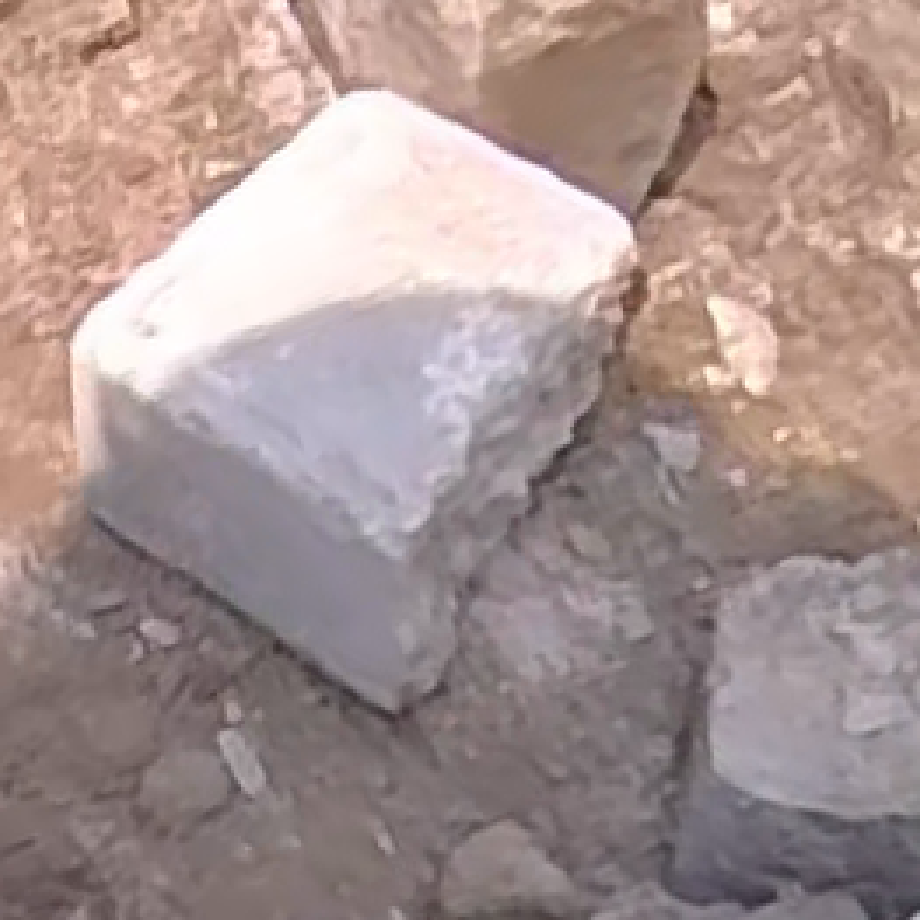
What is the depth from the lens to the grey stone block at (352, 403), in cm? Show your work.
Edges: (465, 126), (211, 594)
True size across the line of sight ≈ 11.9 cm
Apparent size = √((465 - 211)² + (594 - 126)²) = 532 px
Focal length ≈ 2240 px
Depth = focal length · true size / apparent size = 2240 · 11.9 / 532 = 50.1 cm
